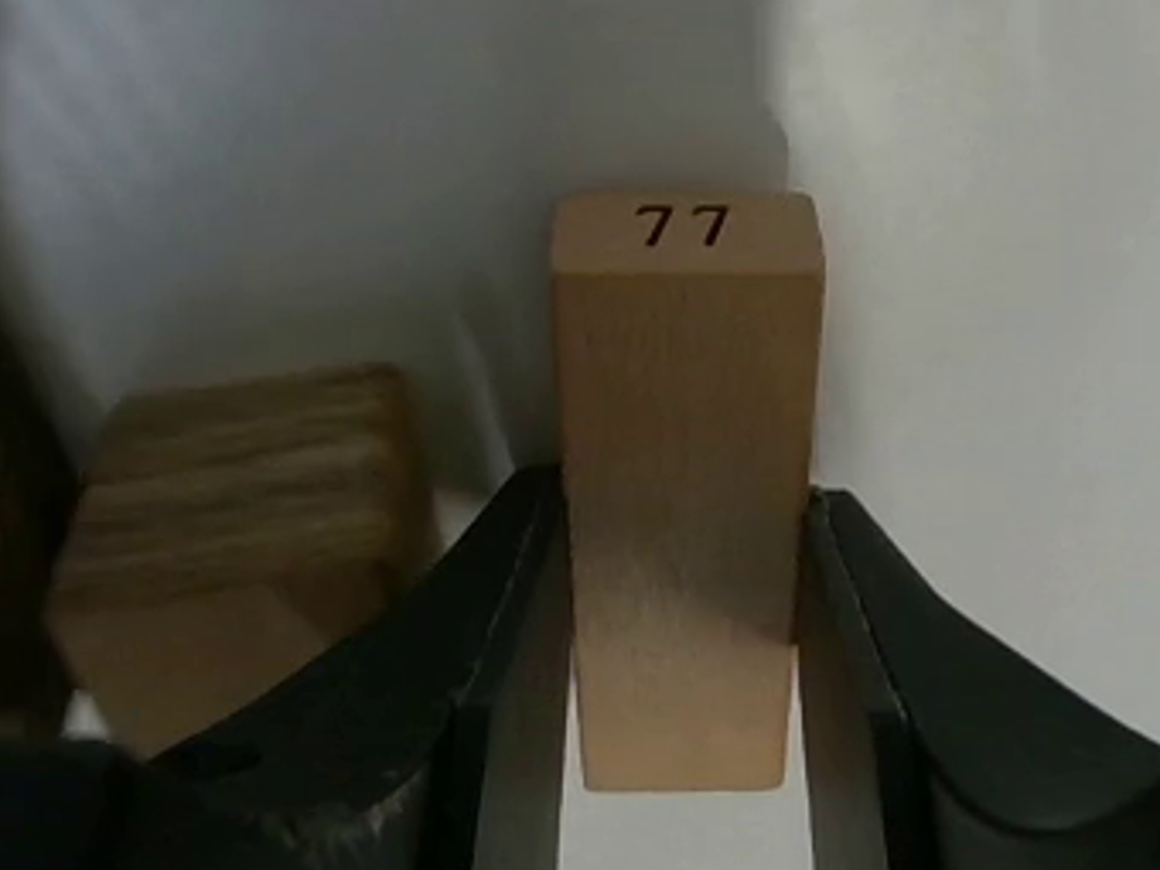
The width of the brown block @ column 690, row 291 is 2.3 cm.
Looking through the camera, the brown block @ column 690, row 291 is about 11.6 cm away.
